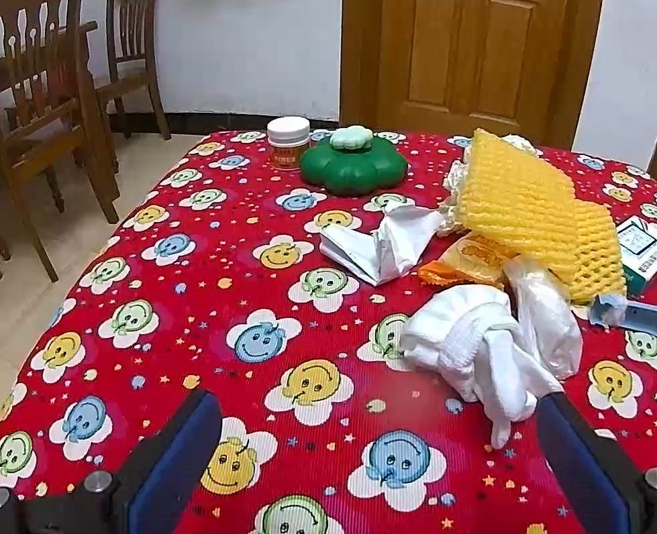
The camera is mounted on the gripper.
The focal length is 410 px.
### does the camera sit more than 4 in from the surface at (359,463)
yes

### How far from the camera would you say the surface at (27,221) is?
Close to 104.5 cm.

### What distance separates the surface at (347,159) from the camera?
34.4 cm.

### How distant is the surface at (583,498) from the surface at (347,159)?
approx 31.3 cm

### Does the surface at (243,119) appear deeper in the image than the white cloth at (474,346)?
yes

